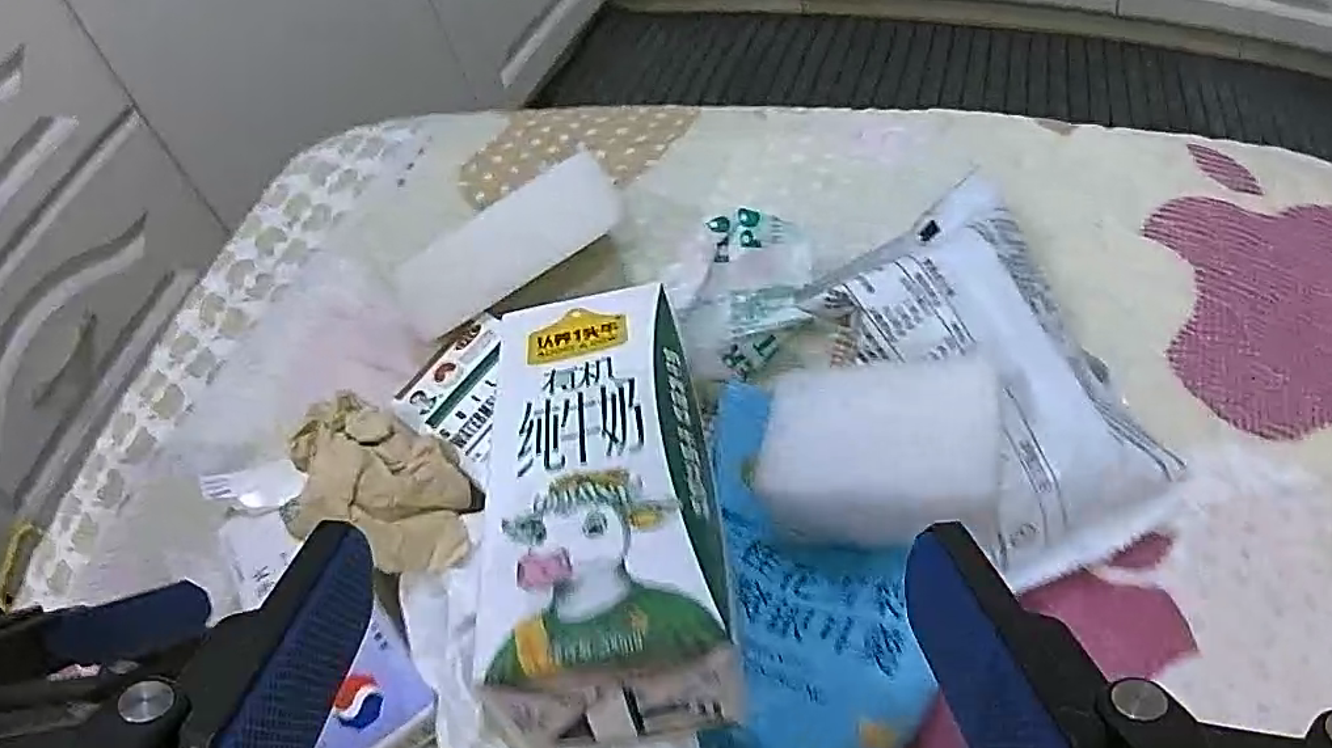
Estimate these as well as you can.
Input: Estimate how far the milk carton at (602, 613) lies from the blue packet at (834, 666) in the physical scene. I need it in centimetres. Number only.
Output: 6
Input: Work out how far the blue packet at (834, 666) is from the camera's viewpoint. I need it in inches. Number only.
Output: 7
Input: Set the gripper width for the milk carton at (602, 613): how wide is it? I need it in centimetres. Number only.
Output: 5
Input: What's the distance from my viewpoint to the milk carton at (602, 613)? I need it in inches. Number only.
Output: 5
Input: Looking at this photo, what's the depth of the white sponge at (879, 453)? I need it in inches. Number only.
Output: 7
